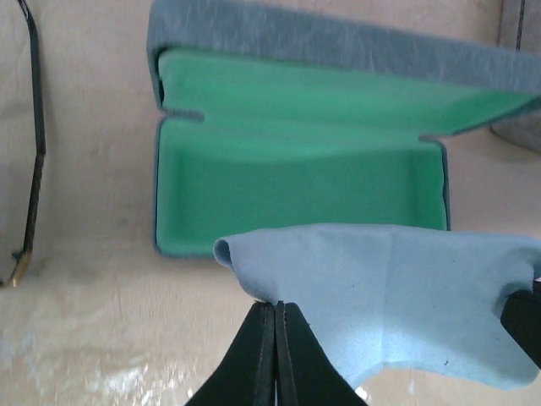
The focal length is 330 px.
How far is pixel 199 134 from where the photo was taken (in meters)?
0.161

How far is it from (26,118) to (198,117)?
0.078 metres

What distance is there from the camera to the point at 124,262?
0.156 metres

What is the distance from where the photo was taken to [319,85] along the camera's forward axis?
11.8cm

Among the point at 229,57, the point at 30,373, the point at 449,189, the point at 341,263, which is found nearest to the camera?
the point at 229,57

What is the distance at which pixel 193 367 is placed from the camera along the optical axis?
0.160 metres

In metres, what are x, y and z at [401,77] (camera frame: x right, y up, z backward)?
(0.043, 0.042, -0.108)

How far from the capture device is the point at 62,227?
0.150 metres

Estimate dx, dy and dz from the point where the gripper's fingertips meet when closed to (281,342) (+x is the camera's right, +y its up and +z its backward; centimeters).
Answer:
(0.1, 0.4, 2.5)

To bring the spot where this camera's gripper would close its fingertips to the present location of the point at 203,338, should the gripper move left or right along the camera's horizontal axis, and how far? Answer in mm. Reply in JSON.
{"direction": "left", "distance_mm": 35}

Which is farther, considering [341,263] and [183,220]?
[183,220]

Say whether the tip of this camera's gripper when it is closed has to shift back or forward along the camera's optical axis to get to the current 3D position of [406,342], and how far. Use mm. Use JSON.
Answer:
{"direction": "forward", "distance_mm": 33}

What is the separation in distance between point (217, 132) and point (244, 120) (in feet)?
0.051

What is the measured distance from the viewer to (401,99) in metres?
0.132

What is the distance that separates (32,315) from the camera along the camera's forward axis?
144mm

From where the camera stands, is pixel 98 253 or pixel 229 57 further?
pixel 98 253

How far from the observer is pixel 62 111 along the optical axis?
15.4cm

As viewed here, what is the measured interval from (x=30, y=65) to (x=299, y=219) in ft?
0.489

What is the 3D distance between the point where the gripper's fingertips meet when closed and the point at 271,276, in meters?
0.018

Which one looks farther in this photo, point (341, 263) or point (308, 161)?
point (308, 161)

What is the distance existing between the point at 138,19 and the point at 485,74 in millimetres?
161

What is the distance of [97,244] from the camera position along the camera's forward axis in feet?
0.503

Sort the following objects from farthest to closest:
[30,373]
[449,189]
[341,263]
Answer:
[449,189] > [30,373] > [341,263]

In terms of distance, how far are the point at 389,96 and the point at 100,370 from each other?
0.566 ft

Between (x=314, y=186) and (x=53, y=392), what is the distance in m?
0.156

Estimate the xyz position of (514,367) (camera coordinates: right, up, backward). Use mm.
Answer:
(90, -60, -121)

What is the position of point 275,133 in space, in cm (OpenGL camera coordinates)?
(0.2, 3.6, -16.9)
